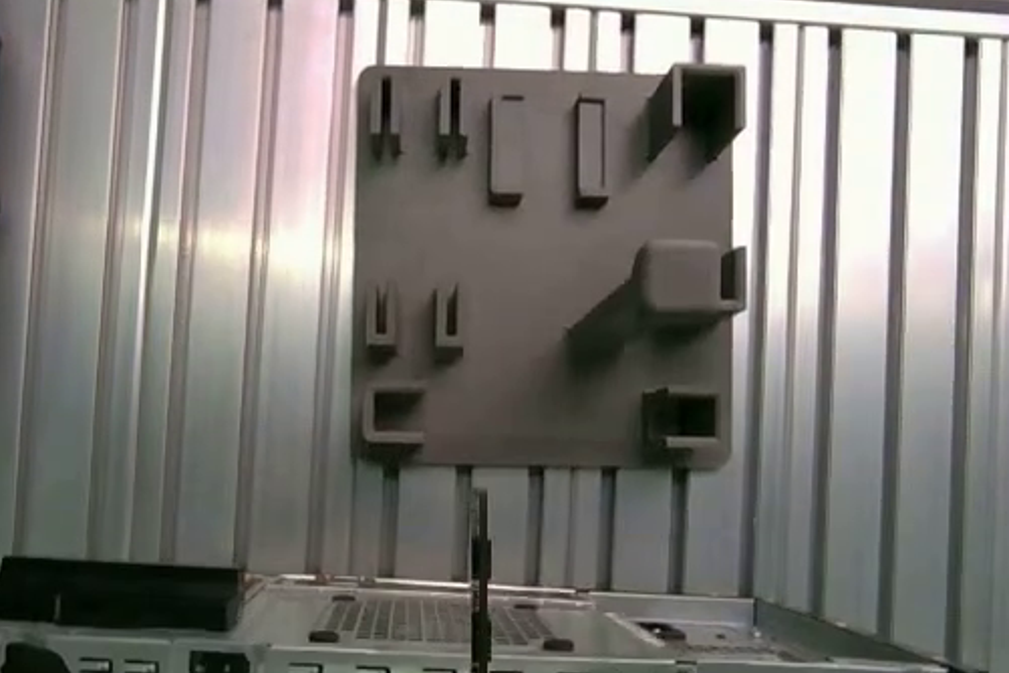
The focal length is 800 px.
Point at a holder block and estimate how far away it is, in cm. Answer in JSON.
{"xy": [552, 262], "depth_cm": 43.3}
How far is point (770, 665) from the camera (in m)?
0.268
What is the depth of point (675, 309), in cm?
29.5
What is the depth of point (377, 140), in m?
0.431
